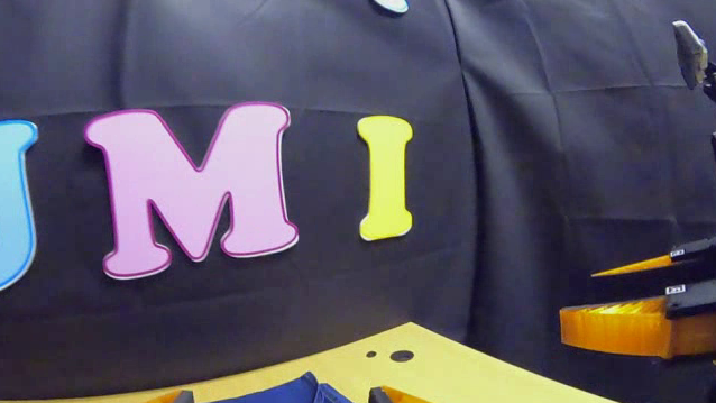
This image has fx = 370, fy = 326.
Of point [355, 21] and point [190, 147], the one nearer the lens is point [190, 147].
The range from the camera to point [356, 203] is 749 millimeters.
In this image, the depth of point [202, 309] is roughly 581 millimeters.
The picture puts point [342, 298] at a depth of 759 millimeters.
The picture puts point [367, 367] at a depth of 692 millimeters.
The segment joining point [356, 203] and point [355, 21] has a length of 460 millimeters.
